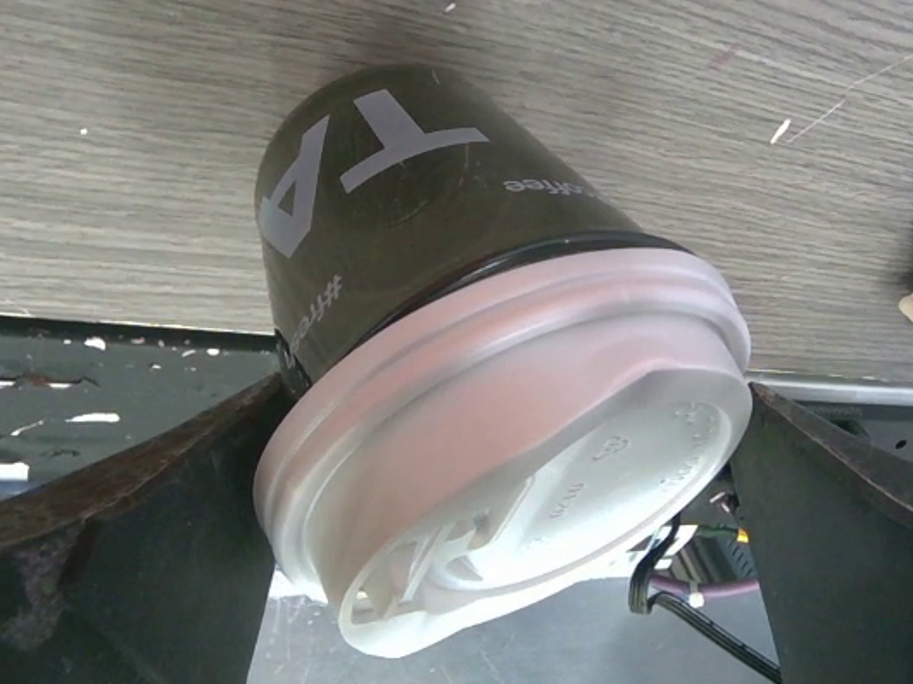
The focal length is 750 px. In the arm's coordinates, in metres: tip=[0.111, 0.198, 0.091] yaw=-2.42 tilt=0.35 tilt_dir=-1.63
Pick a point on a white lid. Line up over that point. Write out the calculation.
White lid: at (515, 430)
Where the gripper would land: (514, 400)
Gap right in the image ~ -0.009 m
Gap up in the image ~ 0.035 m, ignoring height (the point only appears below the landing spot because of the viewpoint)
Image right, in the arm's axes = (cos(yaw), sin(yaw)) = (cos(-2.42), sin(-2.42)) = (-0.751, -0.661)
Image up, in the arm's axes = (-sin(yaw), cos(yaw)) = (0.661, -0.751)
Move = gap right * image right + gap up * image up = -0.009 * (-0.751, -0.661) + 0.035 * (0.661, -0.751) = (0.030, -0.020) m
Target = tip + move = (0.111, 0.198) + (0.030, -0.020) = (0.141, 0.178) m
Distance to move = sqrt(0.030**2 + (-0.020)**2) = 0.036 m
Lined up already (within 0.02 m)? 0.036 >= 0.02, so no
